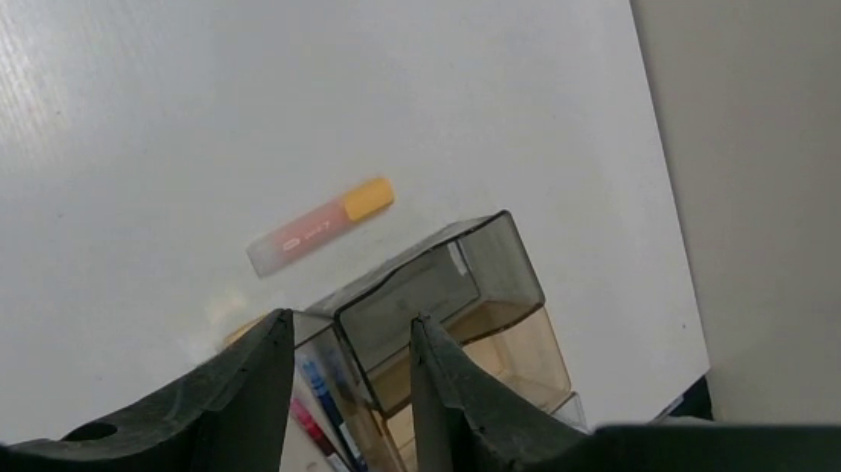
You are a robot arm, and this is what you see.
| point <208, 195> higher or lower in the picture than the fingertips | higher |
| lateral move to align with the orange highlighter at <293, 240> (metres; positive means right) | -0.050 |
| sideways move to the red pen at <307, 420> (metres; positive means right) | -0.042 |
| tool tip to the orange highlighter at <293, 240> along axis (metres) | 0.187 |
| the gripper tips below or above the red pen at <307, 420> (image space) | above |
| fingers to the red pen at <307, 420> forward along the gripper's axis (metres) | 0.097 |
